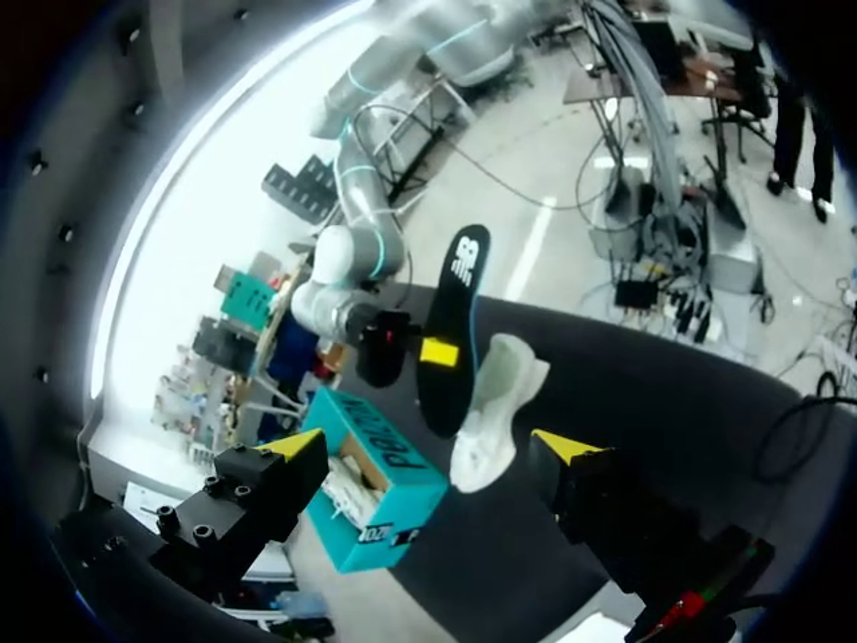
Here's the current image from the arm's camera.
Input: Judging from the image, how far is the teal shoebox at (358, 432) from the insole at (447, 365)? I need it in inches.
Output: 12.9 in
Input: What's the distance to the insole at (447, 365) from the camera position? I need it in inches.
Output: 13.0 in
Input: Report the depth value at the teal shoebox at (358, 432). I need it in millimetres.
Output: 549 mm
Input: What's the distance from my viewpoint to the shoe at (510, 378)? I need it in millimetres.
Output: 444 mm
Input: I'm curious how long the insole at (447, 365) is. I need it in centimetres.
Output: 25.8 cm
